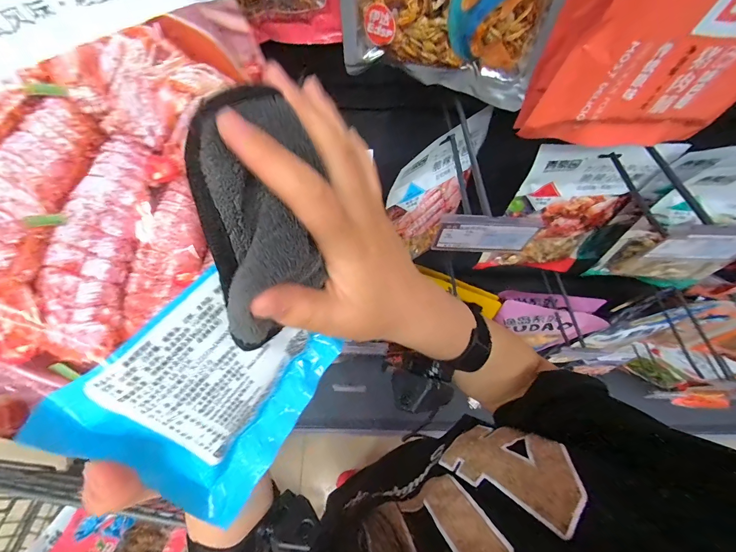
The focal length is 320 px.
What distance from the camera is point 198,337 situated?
136mm

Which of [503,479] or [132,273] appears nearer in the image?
[132,273]

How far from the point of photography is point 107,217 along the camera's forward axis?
109 mm

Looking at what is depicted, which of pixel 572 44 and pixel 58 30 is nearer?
pixel 58 30

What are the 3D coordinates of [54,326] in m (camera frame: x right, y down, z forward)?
(-0.099, 0.016, 0.103)

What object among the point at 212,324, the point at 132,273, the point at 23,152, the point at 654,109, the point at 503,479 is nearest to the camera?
the point at 23,152

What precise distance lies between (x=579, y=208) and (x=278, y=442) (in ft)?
1.58

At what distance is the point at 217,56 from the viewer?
0.441ft

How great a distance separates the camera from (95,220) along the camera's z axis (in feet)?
0.35

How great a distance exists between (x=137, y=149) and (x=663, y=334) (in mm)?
1041

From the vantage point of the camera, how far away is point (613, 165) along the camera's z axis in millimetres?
391

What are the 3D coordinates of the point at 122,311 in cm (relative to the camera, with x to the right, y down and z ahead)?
(-8.7, 1.3, 11.5)

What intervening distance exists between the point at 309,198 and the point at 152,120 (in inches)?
2.41

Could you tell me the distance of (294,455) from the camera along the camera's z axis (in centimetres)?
117.0

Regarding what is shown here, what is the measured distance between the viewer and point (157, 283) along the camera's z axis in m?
0.12

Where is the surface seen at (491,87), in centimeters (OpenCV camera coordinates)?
(12.2, -18.7, 32.1)

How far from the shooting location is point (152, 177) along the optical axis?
0.12m

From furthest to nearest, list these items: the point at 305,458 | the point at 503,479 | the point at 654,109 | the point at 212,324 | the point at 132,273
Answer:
the point at 305,458 > the point at 654,109 > the point at 503,479 > the point at 212,324 > the point at 132,273

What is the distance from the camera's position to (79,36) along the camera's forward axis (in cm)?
10.3

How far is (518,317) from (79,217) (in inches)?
26.28

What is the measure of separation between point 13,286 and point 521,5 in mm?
359

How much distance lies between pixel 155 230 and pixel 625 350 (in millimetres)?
1176
